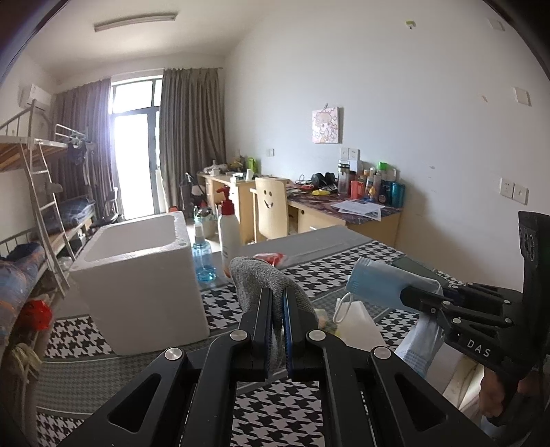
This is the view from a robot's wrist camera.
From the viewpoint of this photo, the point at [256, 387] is 0.215 meters away.
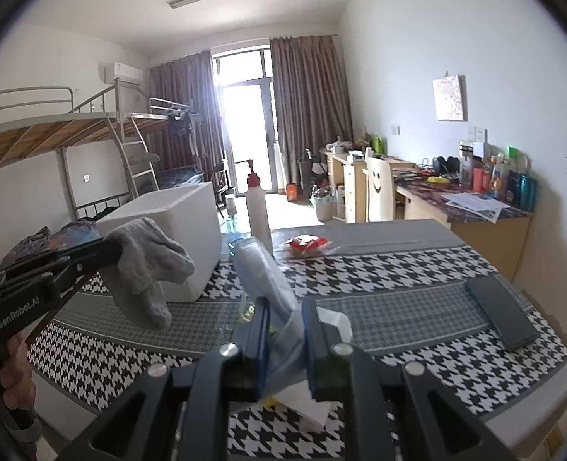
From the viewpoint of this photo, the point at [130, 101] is 2.758 meters away.
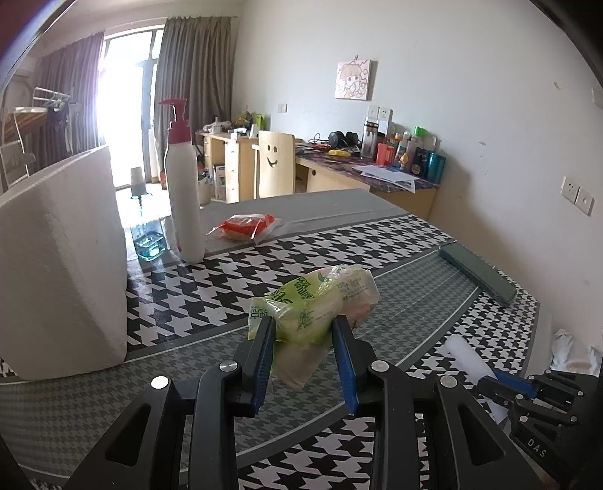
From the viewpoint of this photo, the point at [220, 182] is 2.197 meters away.
